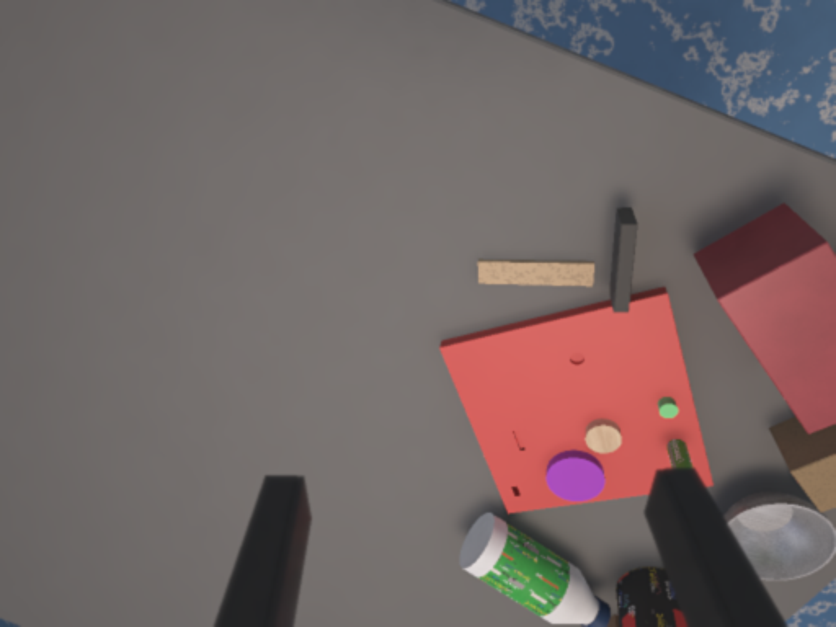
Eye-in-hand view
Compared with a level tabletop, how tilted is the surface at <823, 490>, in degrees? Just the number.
0
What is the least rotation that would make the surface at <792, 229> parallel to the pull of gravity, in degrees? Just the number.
0
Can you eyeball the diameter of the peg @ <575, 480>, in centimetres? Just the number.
4.8
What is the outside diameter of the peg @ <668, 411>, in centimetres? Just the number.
1.4
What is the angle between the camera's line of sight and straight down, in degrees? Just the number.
30
